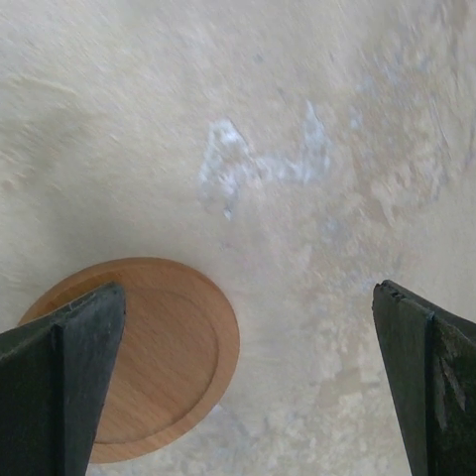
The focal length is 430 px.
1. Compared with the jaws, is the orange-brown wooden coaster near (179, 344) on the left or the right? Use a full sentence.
The orange-brown wooden coaster lies to the gripper's left.
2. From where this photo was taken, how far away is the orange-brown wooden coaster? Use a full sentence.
The picture puts the orange-brown wooden coaster at a depth of 172 mm.
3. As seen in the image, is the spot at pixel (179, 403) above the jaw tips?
No.
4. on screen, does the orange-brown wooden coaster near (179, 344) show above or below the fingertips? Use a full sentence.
In the picture, the orange-brown wooden coaster near (179, 344) is below the fingertips.
